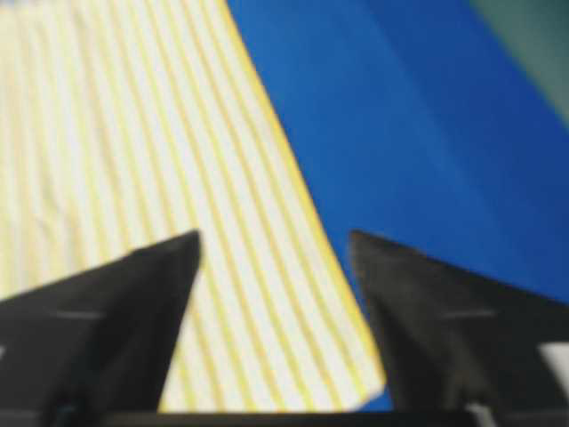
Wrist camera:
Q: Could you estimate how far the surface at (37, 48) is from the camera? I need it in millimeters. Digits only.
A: 437
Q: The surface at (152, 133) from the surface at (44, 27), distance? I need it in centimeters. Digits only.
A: 14.8
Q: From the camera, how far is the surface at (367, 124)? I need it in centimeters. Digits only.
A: 39.6
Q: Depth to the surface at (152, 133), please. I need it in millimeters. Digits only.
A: 390
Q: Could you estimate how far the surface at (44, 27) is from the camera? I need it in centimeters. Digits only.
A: 45.1
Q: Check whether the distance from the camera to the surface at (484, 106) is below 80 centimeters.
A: Yes
